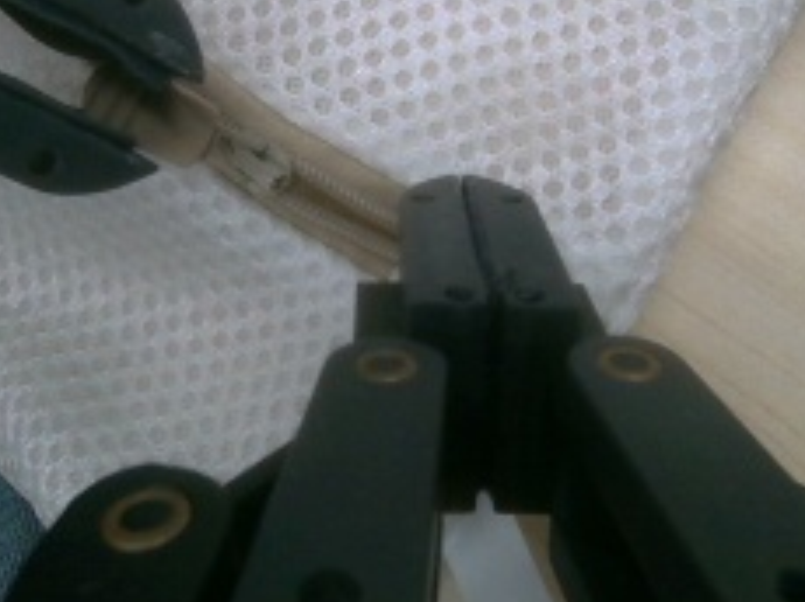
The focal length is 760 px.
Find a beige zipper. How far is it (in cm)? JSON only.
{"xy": [208, 124], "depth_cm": 10.1}
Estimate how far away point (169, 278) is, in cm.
11.5
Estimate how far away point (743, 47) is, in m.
0.104
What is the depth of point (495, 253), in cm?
7.6
